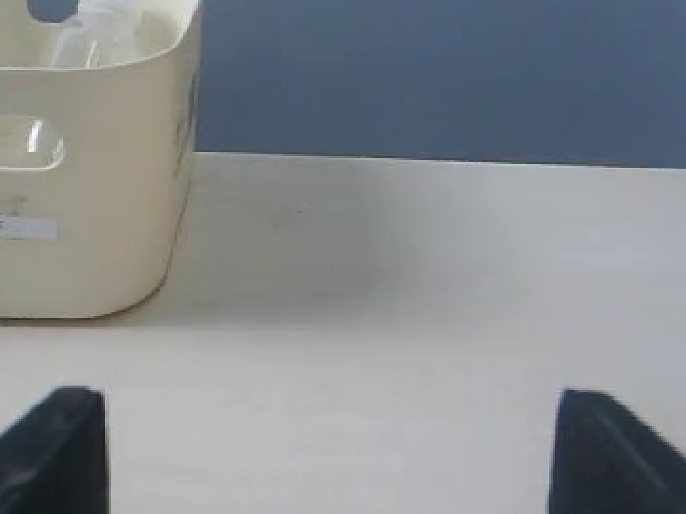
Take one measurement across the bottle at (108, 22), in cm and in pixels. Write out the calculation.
Physical size ≈ 4.7 cm
Edges: (63, 22), (138, 22)
Apparent size = 138 − 63 = 75 px
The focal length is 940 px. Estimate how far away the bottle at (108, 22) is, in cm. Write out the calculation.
Distance = focal length × physical size / apparent size = 940 × 4.7 / 75 = 58.9 cm
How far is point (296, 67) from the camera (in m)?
0.964
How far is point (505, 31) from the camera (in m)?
0.938
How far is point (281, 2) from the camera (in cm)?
93.4
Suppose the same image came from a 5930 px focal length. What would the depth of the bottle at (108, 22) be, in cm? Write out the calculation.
Distance = focal length × physical size / apparent size = 5930 × 4.7 / 75 = 371.6 cm
